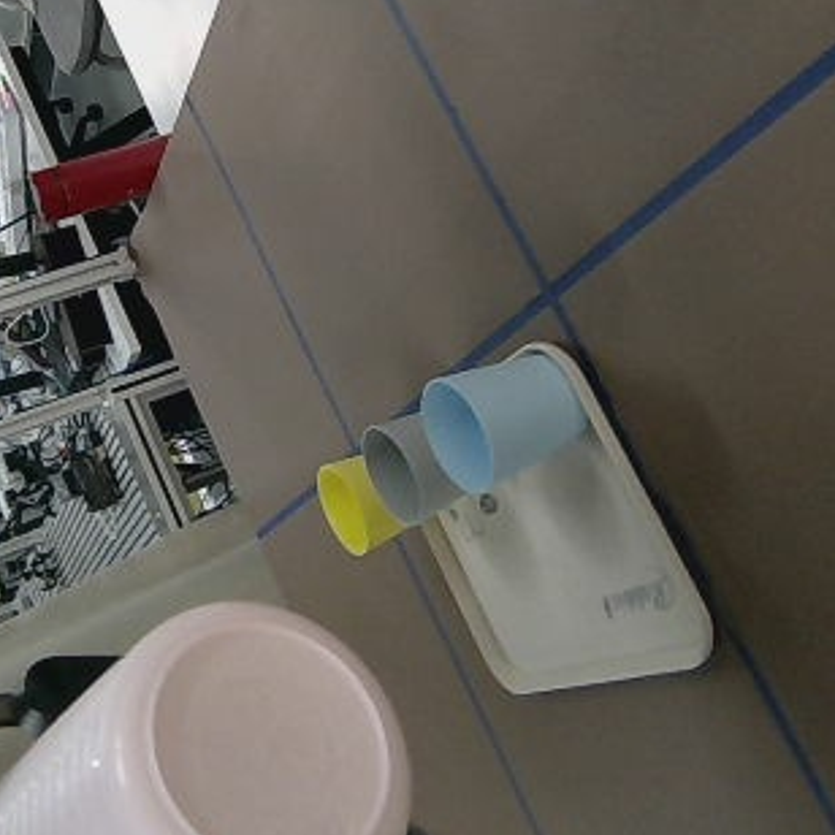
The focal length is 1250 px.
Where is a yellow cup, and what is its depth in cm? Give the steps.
Location: (361, 524)
Endpoints: (327, 463), (378, 544)
Span in pixels = √((378 − 327)² + (544 − 463)²) = 96 px
True span ≈ 8.0 cm
Depth = focal length × true span ÷ span in pixels = 1250 × 8.0 ÷ 96 = 104.2 cm
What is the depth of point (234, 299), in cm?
133.0
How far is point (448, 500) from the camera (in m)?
0.88
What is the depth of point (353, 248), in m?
1.03
